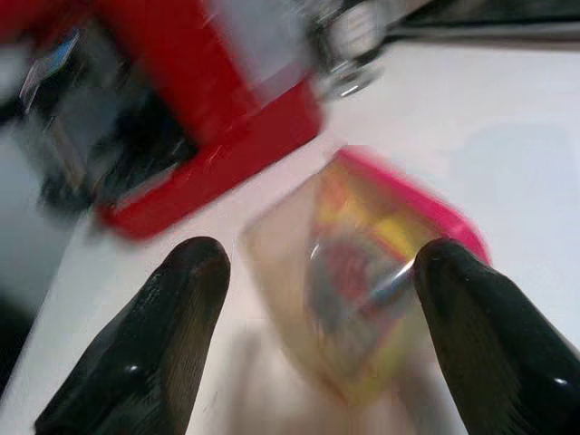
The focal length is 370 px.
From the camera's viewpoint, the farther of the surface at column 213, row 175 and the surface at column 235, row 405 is the surface at column 213, row 175.
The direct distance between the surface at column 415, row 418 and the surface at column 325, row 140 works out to 28 cm.
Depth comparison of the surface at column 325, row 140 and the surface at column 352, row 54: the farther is the surface at column 352, row 54.
